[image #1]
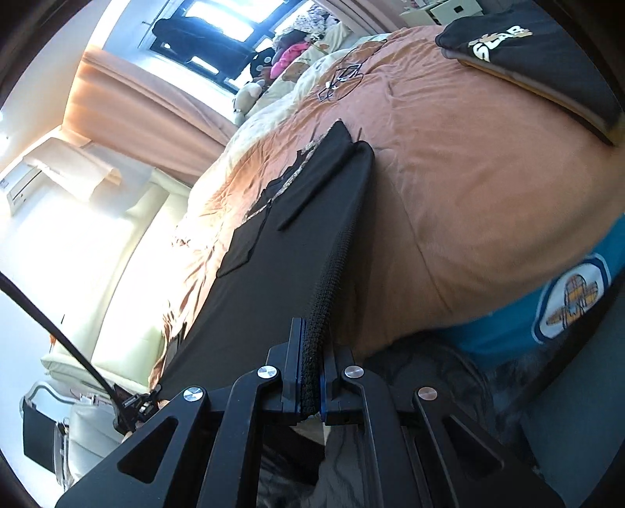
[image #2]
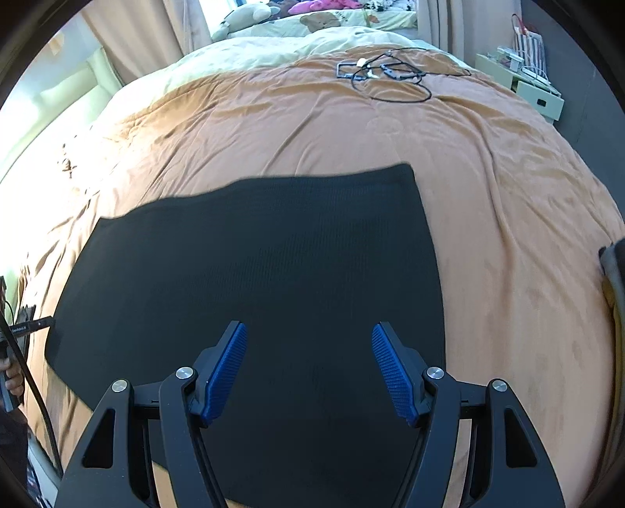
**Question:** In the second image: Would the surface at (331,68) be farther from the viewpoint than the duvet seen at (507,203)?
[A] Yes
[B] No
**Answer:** A

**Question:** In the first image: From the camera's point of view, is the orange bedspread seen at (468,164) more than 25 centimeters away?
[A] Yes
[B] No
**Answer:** B

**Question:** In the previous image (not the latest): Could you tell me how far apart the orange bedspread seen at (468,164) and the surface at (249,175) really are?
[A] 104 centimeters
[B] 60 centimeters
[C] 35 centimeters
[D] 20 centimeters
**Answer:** A

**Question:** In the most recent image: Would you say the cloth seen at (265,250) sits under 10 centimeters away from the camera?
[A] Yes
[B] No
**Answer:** B

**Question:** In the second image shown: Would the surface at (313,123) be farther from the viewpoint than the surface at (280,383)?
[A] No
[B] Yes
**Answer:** B

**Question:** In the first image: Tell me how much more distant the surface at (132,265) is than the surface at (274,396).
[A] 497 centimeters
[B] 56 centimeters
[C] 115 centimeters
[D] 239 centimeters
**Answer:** C

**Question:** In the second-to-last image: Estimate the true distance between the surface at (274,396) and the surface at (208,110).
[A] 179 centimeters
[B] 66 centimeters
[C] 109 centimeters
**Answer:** A

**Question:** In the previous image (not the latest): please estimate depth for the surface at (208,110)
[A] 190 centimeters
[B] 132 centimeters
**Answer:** B

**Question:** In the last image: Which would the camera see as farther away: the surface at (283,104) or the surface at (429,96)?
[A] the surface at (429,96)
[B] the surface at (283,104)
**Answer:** B

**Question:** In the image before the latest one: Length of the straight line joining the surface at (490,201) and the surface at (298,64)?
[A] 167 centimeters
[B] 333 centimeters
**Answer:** A

